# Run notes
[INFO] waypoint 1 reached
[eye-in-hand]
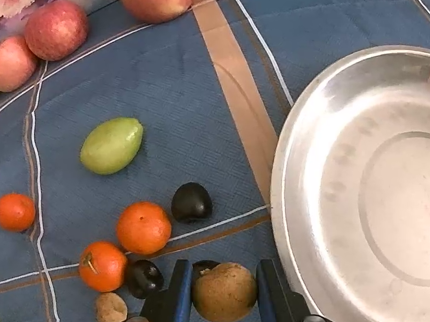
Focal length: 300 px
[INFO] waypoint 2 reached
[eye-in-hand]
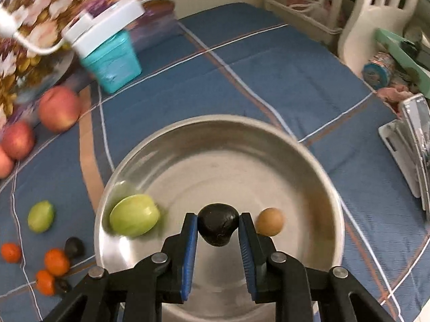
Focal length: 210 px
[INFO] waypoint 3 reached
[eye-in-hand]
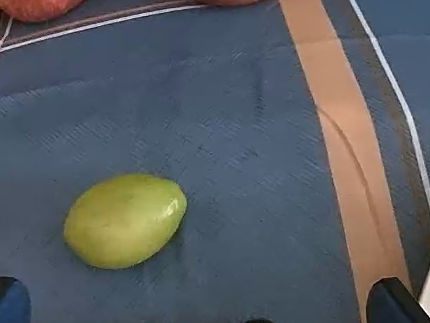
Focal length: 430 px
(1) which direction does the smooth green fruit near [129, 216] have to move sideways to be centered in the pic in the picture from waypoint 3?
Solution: right
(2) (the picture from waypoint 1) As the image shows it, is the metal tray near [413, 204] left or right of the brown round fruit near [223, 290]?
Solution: right
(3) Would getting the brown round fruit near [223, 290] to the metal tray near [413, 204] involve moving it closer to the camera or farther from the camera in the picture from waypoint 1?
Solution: farther
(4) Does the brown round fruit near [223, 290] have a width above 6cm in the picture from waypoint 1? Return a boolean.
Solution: False
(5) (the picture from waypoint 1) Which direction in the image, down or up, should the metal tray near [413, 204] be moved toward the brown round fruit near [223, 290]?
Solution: down
